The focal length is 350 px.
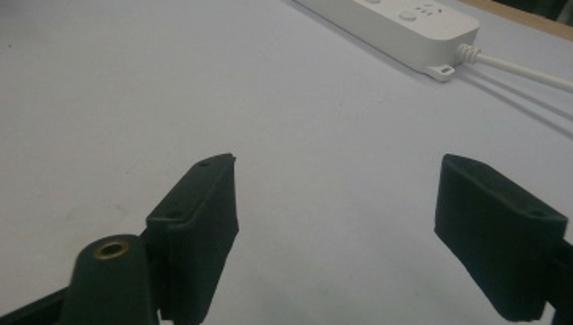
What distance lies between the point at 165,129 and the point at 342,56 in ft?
0.54

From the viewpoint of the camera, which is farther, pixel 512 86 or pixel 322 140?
pixel 512 86

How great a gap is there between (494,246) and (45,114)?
0.863 feet

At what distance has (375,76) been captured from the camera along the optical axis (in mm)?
279

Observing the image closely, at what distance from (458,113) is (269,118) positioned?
13.9 centimetres

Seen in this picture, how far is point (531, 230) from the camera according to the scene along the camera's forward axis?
0.218 ft

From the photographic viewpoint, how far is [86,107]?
0.24 metres

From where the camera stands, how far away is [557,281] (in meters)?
0.07

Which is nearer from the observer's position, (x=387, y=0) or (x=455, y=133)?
(x=455, y=133)

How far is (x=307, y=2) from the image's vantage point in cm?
35.7

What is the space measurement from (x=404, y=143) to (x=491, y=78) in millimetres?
128

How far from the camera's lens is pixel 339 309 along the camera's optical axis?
149mm

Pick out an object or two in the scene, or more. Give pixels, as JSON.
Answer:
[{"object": "cord", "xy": [550, 80]}]

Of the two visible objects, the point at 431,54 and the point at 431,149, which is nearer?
the point at 431,149

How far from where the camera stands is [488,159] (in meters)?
0.22

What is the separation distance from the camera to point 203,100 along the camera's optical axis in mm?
249

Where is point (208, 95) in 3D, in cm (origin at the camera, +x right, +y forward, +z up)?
(-5.7, 25.3, 4.9)

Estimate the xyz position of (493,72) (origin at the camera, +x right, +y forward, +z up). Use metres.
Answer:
(0.181, 0.292, 0.079)
